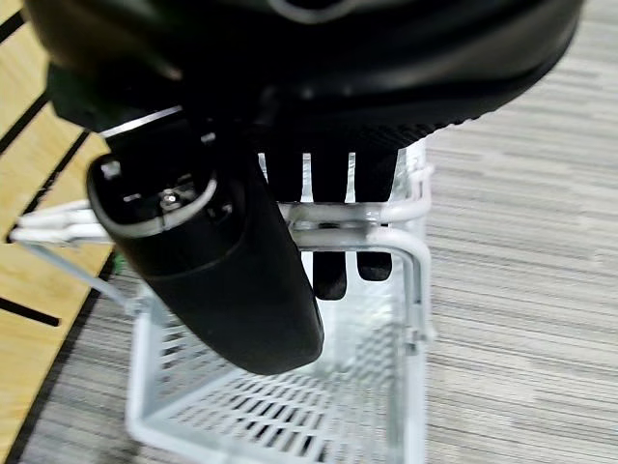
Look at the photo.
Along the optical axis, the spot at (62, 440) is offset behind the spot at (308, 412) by 25.2 cm.
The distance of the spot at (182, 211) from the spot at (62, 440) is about 79.7 cm.
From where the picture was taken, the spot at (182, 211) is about 5.0 cm away.
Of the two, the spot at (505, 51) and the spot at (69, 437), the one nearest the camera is the spot at (505, 51).
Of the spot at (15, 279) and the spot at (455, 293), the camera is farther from the spot at (455, 293).
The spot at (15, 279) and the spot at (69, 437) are 34.7 cm apart.
